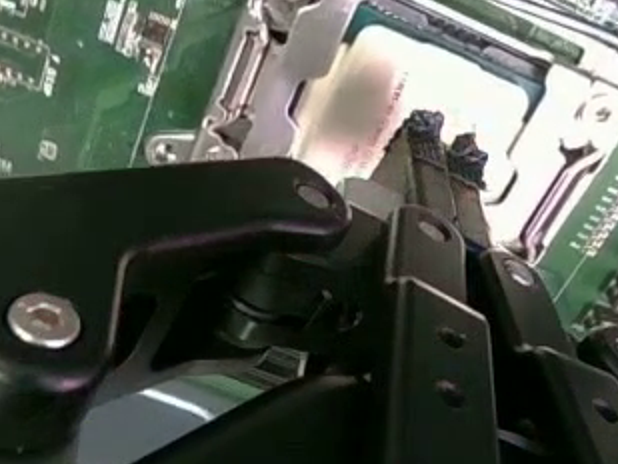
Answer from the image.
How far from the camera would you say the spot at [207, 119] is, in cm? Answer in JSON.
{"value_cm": 17.3}
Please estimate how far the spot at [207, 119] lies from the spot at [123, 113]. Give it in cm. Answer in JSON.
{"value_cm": 2.1}
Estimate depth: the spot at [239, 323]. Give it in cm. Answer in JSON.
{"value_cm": 10.8}
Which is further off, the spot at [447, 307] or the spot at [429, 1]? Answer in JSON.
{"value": "spot at [429, 1]"}
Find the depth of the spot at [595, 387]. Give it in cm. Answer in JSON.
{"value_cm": 9.5}
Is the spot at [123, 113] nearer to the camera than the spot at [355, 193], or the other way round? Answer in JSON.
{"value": "spot at [355, 193]"}
